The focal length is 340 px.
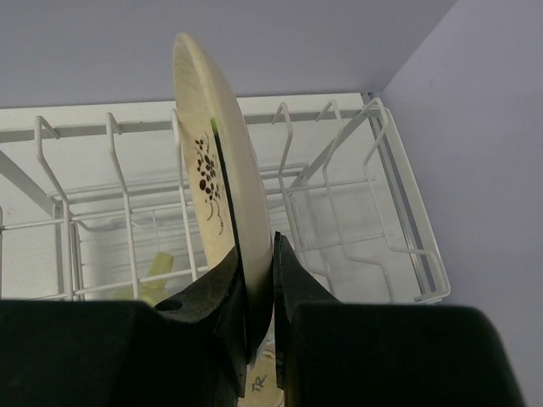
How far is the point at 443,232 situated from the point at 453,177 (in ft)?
0.28

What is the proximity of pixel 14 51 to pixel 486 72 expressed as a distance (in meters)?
0.54

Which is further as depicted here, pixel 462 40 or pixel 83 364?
pixel 462 40

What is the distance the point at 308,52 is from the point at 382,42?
0.11 metres

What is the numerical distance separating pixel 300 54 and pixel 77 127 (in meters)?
0.34

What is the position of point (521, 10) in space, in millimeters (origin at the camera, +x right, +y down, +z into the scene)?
(265, -204, 352)

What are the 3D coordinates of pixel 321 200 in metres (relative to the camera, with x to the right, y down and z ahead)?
(0.075, -0.005, 0.507)

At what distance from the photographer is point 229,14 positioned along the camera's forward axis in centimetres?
37.8

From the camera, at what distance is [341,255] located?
1.601 ft

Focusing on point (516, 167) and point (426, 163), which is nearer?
point (516, 167)

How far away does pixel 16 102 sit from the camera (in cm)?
44.6

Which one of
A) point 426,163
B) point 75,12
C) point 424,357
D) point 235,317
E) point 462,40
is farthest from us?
point 426,163

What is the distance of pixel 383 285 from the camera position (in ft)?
1.61

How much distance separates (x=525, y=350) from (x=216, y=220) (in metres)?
0.43

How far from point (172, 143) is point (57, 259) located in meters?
0.20

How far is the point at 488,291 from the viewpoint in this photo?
445 mm

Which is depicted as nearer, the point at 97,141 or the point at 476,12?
the point at 476,12

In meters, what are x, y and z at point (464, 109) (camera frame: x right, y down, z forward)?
(0.254, -0.123, 0.440)

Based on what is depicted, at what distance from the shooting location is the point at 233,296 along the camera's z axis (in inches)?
3.31

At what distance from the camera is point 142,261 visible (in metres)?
0.43

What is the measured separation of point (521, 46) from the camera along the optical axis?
0.36 meters

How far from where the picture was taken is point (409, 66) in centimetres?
52.5

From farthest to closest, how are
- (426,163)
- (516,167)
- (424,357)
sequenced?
(426,163) → (516,167) → (424,357)
